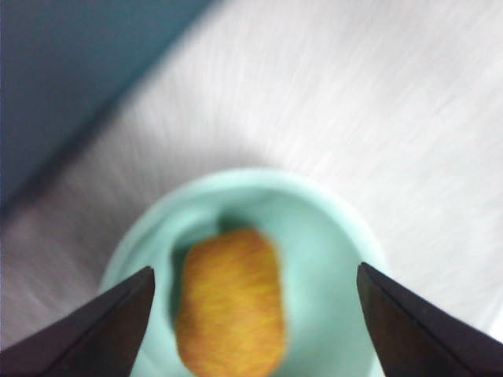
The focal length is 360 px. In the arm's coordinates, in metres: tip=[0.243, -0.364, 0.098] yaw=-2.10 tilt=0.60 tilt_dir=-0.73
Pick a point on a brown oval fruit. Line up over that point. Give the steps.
Brown oval fruit: pixel (233, 302)
Spot straight below the gripper: (249, 274)
Error right in the picture: about -0.007 m
Error up in the picture: about -0.012 m
Picture right, in the arm's axes = (cos(yaw), sin(yaw)) = (cos(-2.10), sin(-2.10)) = (-0.505, -0.863)
Picture up, in the arm's axes = (-sin(yaw), cos(yaw)) = (0.863, -0.505)
Move = error right * picture right + error up * picture up = -0.007 * (-0.505, -0.863) + (-0.012) * (0.863, -0.505) = (-0.007, 0.012) m
Target = tip + move = (0.243, -0.364) + (-0.007, 0.012) = (0.236, -0.352) m
Distance to move = sqrt((-0.007)^2 + 0.012^2) = 0.014 m
Already lined up (within 0.02 m)? 0.014 < 0.02, so yes
